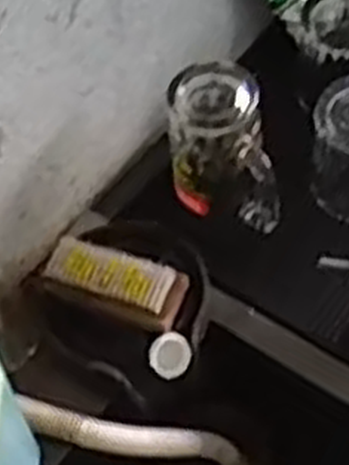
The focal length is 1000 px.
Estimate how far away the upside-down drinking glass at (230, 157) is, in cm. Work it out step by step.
Edges: (229, 60), (253, 229)
True size: about 13.0 cm
Size in pixels = sqrt((253 - 229)^2 + (229 - 60)^2) = 171 px
Depth = focal length * true size / size in pixels = 1000 * 13.0 / 171 = 76.0 cm
